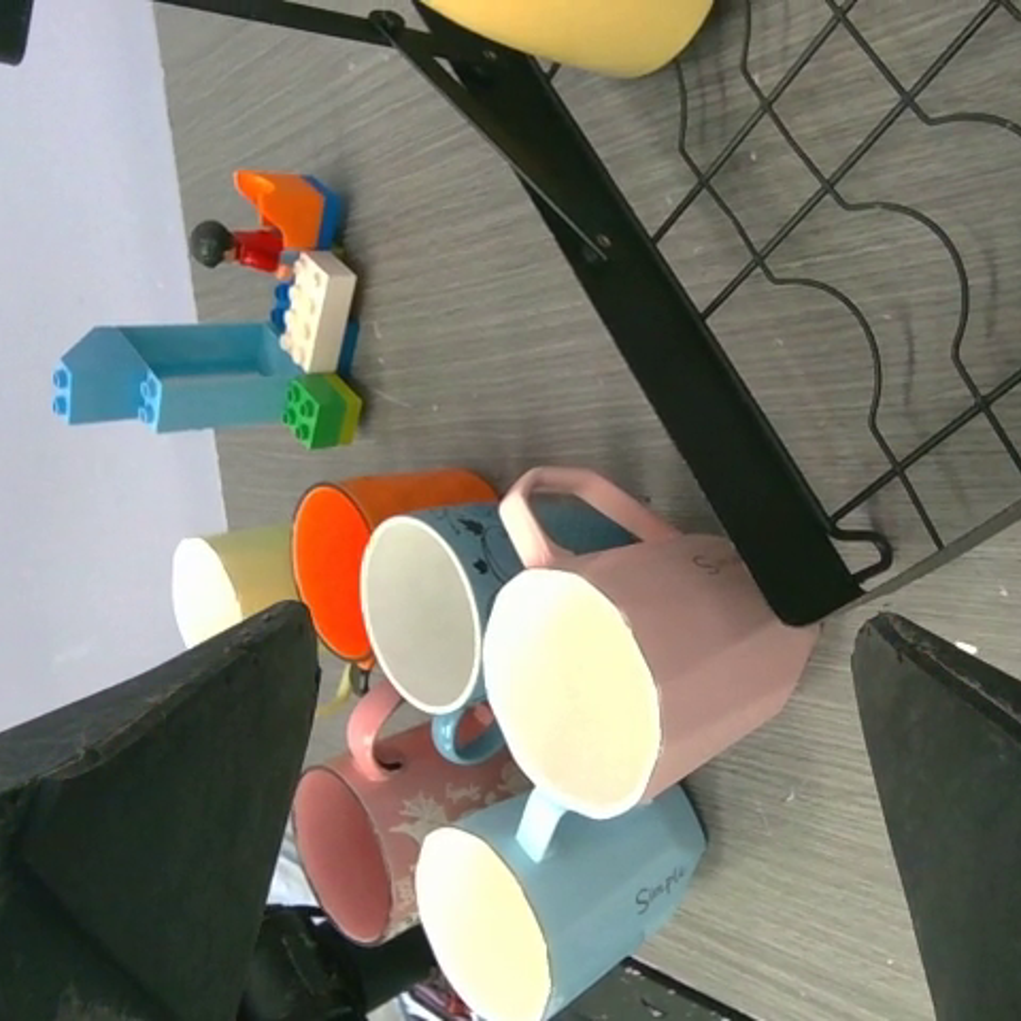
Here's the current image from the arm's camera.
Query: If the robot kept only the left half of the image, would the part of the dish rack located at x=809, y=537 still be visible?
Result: no
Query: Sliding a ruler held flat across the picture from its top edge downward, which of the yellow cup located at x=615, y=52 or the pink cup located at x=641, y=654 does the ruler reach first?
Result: the yellow cup
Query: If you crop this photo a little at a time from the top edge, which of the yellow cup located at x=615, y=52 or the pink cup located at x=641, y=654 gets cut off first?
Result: the yellow cup
